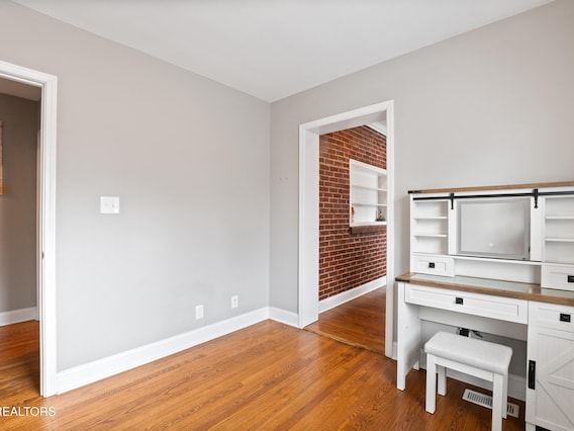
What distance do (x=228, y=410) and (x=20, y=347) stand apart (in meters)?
2.29

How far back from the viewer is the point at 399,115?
2593 millimetres

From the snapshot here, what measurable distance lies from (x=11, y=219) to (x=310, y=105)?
367 cm

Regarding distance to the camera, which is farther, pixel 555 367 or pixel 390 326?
pixel 390 326

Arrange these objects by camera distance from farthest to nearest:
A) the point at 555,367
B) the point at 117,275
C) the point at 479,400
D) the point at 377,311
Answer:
the point at 377,311 → the point at 117,275 → the point at 479,400 → the point at 555,367

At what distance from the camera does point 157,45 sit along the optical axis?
2.43 metres

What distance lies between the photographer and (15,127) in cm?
347

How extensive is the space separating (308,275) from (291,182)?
1093 mm

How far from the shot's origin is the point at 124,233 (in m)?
2.43

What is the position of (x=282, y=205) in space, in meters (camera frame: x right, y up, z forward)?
(-0.05, 0.12, 3.54)

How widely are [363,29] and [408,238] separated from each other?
1683mm

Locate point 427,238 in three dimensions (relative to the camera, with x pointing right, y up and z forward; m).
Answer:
(1.15, -0.19, 2.41)

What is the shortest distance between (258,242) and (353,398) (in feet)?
6.35

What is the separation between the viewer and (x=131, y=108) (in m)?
2.46

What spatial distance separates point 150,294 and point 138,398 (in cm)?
80

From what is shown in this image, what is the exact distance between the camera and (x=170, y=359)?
2.61 m

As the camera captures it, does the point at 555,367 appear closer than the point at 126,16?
Yes

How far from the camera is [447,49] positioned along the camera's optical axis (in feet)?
7.70

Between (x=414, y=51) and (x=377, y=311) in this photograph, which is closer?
(x=414, y=51)

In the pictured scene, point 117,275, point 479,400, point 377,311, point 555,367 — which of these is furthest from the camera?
point 377,311

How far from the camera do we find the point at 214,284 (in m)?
3.07

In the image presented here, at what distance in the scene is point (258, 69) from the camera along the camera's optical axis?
9.30ft

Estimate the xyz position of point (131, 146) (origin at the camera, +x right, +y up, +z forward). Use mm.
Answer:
(-1286, 575, 2466)
